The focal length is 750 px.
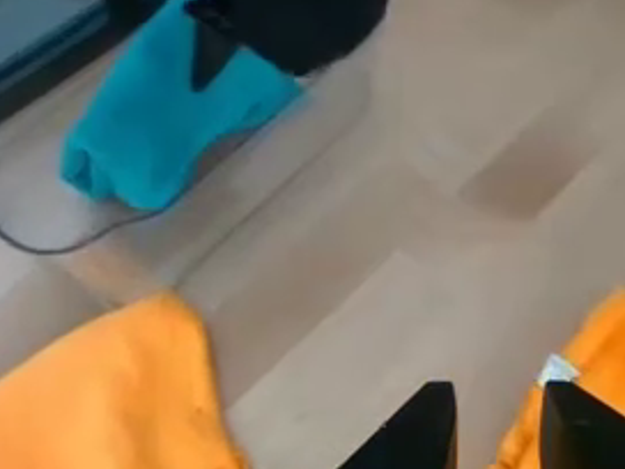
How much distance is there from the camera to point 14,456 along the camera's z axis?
0.378 metres

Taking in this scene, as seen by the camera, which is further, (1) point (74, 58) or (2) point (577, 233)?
(1) point (74, 58)

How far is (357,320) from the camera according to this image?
1.429 ft

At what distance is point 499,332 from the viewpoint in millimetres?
426

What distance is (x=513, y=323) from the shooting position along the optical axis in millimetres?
428

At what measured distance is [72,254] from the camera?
0.465 m

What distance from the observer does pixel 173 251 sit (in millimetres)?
463

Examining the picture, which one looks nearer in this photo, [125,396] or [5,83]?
[125,396]

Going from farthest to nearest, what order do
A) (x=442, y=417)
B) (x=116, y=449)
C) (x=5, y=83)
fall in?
(x=5, y=83) → (x=116, y=449) → (x=442, y=417)

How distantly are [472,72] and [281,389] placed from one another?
0.254 meters

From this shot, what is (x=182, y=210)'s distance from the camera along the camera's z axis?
1.558 feet

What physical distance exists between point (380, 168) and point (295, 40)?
183 millimetres

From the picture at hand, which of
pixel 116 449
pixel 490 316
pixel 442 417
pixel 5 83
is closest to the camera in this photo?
pixel 442 417

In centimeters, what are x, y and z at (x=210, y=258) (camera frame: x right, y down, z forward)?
(-5.9, 1.5, 45.9)

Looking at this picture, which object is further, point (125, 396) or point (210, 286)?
point (210, 286)

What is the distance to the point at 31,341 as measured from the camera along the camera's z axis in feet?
1.448

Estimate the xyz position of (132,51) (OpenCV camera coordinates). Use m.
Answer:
(-0.097, -0.100, 0.440)

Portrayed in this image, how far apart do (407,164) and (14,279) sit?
9.61 inches

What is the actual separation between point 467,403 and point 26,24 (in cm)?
37.9

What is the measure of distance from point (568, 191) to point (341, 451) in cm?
21.9

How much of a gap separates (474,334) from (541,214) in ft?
0.306

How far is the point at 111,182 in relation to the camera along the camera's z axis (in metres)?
0.442

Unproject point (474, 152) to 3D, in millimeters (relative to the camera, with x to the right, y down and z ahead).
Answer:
(107, -53, 484)
